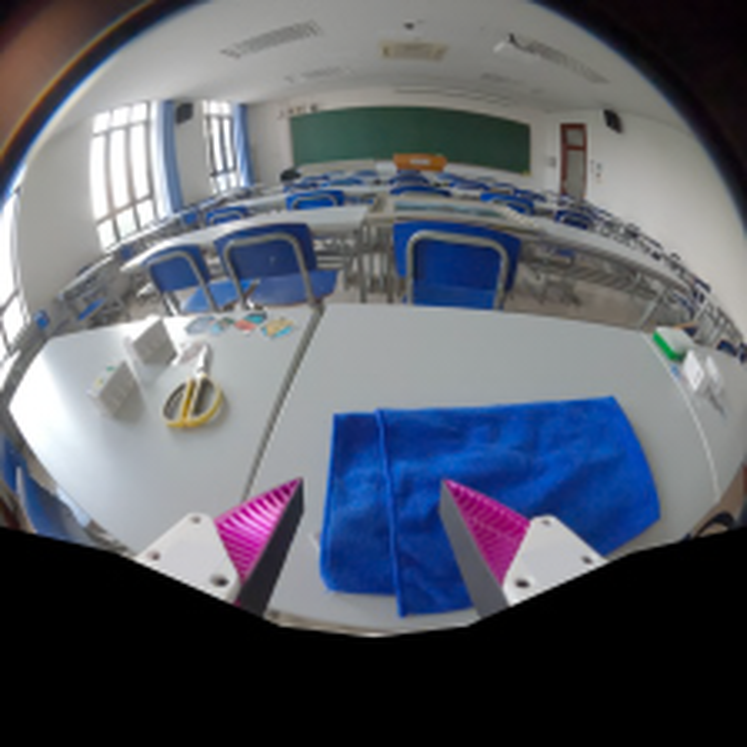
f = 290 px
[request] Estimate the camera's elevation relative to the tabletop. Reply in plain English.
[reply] The camera is 0.215 m above the tabletop.
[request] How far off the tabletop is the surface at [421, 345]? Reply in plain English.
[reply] Measured up from the tabletop, the surface at [421, 345] is at 0.000 m.
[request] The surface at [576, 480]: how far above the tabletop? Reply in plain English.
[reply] The surface at [576, 480] is 0.017 m above the tabletop.
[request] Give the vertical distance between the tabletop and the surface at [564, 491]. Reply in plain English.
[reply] Measured up from the tabletop, the surface at [564, 491] is at 0.017 m.
